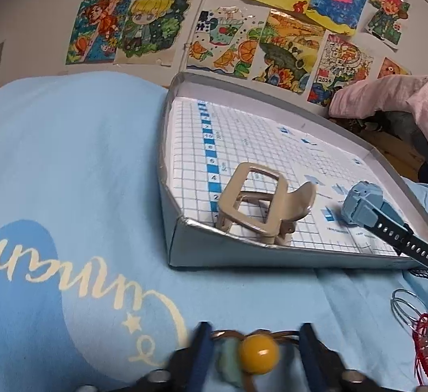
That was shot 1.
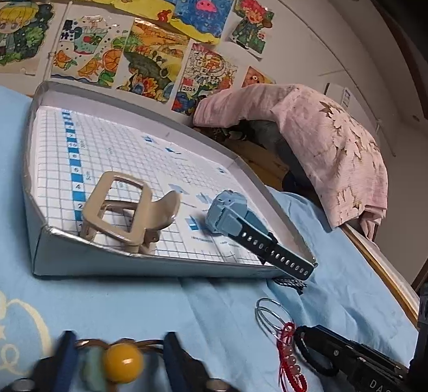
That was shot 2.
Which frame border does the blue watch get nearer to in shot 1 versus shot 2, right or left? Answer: right
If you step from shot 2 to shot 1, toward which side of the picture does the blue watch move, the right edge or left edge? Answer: right edge
